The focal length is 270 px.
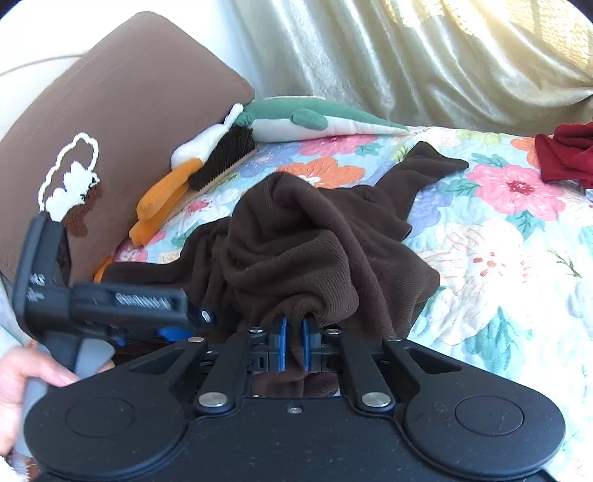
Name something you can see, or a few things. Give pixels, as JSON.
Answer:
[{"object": "dark brown knitted garment", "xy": [315, 252]}]

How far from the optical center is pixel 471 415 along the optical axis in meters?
0.045

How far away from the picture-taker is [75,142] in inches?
12.06

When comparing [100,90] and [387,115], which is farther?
[387,115]

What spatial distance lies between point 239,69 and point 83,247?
2.827ft

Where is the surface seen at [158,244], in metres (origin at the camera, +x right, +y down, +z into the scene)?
(-0.213, -0.021, 0.399)

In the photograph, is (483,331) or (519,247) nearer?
(483,331)

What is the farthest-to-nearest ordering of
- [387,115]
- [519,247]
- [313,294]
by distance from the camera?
[387,115] → [519,247] → [313,294]

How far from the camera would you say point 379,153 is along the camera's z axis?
17.53 inches

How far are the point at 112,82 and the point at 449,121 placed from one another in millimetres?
805

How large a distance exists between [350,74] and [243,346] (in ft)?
2.891

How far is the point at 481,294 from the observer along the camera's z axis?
200mm

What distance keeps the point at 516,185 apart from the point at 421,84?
19.65 inches

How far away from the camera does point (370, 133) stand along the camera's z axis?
1.595 ft

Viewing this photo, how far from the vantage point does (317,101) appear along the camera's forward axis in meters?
0.501

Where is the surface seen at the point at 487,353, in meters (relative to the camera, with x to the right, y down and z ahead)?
(0.148, 0.073, 0.164)

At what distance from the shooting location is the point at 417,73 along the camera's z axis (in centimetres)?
58.7

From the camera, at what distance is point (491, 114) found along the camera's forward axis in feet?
1.645
